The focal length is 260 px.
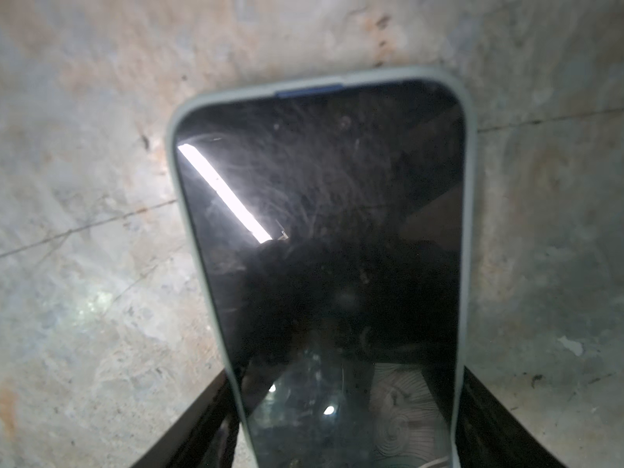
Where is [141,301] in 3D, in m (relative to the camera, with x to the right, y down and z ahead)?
(-0.056, 0.021, 0.096)

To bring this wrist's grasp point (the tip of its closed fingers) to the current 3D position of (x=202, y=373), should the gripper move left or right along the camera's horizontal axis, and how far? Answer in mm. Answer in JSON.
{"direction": "left", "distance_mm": 50}

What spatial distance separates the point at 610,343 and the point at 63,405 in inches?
7.99

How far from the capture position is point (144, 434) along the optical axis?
0.381 feet

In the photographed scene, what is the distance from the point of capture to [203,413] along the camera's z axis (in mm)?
78

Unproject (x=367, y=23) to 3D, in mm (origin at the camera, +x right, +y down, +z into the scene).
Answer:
(14, -48, 62)

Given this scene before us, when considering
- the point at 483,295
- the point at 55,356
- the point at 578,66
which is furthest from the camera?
the point at 55,356

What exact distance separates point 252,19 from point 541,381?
0.141m

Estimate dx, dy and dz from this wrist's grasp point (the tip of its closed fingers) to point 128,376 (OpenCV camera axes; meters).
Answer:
(-0.078, 0.000, 0.013)

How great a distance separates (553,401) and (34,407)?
198 millimetres

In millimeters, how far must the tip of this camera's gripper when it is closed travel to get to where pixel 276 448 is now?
32

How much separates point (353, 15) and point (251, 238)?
0.191ft

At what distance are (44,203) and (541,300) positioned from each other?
156 millimetres

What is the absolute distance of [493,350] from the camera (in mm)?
86

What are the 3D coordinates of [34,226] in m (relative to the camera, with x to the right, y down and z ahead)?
(-0.083, -0.002, 0.091)

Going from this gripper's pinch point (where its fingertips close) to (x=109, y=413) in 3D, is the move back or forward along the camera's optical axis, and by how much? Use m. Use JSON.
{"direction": "forward", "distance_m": 0.020}

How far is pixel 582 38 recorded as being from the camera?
5.6cm

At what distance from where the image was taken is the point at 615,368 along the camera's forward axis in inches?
3.22

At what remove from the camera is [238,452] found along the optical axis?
11.3 centimetres

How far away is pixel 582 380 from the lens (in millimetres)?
85

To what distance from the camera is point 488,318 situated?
0.082 meters

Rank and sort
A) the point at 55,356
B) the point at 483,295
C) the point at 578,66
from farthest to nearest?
1. the point at 55,356
2. the point at 483,295
3. the point at 578,66

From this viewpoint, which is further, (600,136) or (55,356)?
(55,356)

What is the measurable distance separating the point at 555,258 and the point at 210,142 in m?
0.105

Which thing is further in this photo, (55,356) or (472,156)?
(55,356)

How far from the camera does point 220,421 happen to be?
0.089 metres

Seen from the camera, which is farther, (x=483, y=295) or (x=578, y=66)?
(x=483, y=295)
